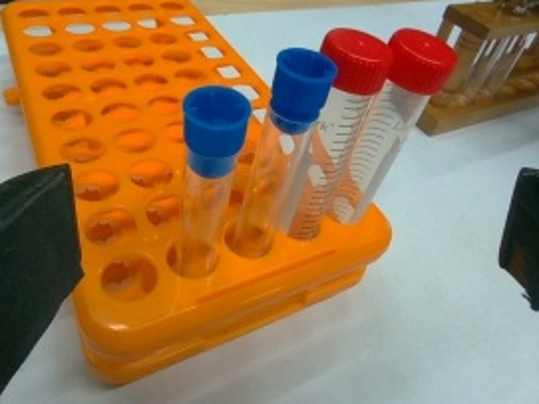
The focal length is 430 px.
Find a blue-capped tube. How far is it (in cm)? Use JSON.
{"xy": [305, 70], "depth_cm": 11.5}
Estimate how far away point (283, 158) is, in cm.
12.8
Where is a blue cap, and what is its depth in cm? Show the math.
Position in the image: (217, 108)
Edges: (216, 86), (216, 176)
Apparent span = 176 - 86 = 90 px
True span ~ 2.2 cm
Depth = focal length * true span / apparent span = 430 * 2.2 / 90 = 10.5 cm
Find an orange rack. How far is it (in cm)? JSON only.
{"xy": [112, 54], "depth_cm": 24.3}
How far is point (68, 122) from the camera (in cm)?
20.1
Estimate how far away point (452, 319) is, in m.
0.204
